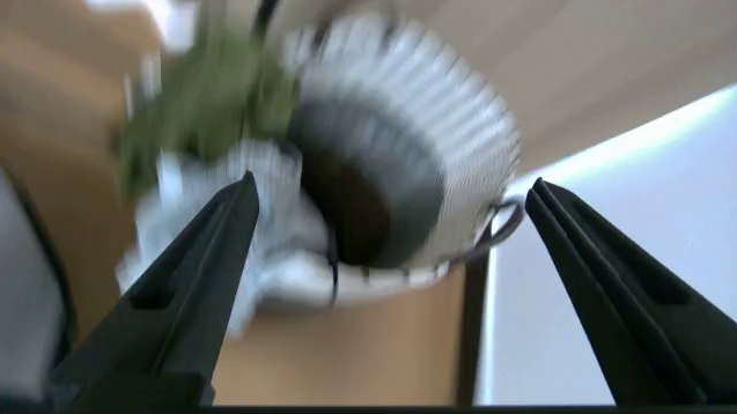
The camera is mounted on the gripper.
Find the depth of the spot at pixel x=487, y=313. Use a full sentence.

The scene depth at the spot at pixel x=487, y=313 is 94.7 centimeters.

Give the depth of the spot at pixel x=645, y=118 relative to the camera. Use a full sentence.

From the viewpoint of this photo, the spot at pixel x=645, y=118 is 77.6 centimeters away.

Work out which of the spot at pixel x=98, y=131 and the spot at pixel x=376, y=338 is closer to the camera. Use a full sentence.

Comparing the spot at pixel x=98, y=131 and the spot at pixel x=376, y=338, the smaller distance from the camera belongs to the spot at pixel x=98, y=131.

Give me the range from the camera to the spot at pixel x=694, y=266. Use a full sentence.

The depth of the spot at pixel x=694, y=266 is 67.7 centimeters.

In this photo, does the spot at pixel x=665, y=161 lie less than 140 centimeters from the point the shot was taken from?

yes

Give the 3D distance separating the spot at pixel x=694, y=266 and the spot at pixel x=96, y=281. Use a full sentence.

The Euclidean distance from the spot at pixel x=694, y=266 to the spot at pixel x=96, y=281 measures 103.8 centimeters.

Checking: how far is the spot at pixel x=96, y=281 from my camera right now? Use a full sentence.

Looking through the camera, the spot at pixel x=96, y=281 is about 60.1 centimeters away.

If you stretched a string from the spot at pixel x=487, y=313 straight to the spot at pixel x=98, y=131, how long would it be? Use a full sentence.

distance from the spot at pixel x=487, y=313 to the spot at pixel x=98, y=131 is roughly 92.6 centimeters

